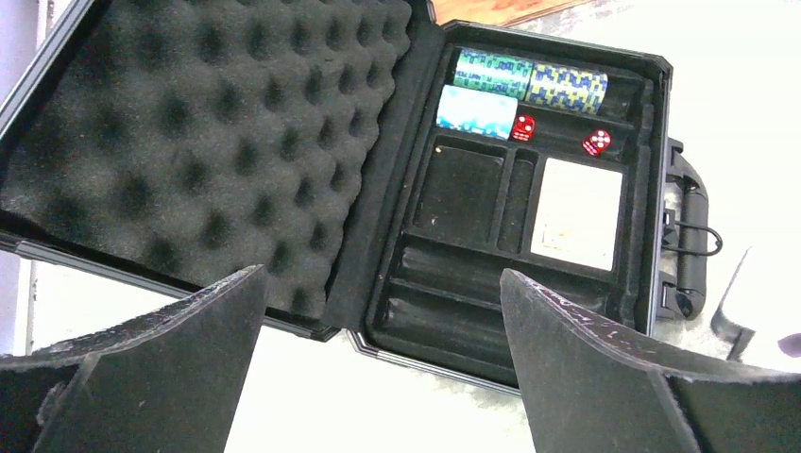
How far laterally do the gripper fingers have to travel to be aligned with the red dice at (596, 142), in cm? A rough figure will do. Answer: Best guess: 18 centimeters to the right.
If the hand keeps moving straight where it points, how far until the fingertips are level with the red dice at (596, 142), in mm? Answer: I'd say 217 millimeters.
